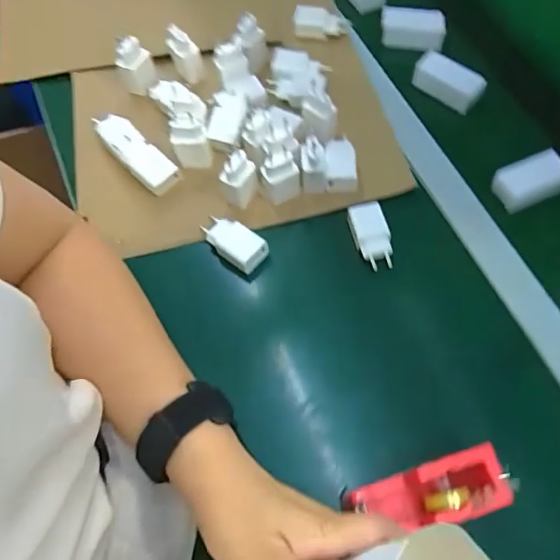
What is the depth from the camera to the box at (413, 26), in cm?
72.5
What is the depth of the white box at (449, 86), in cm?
67.7
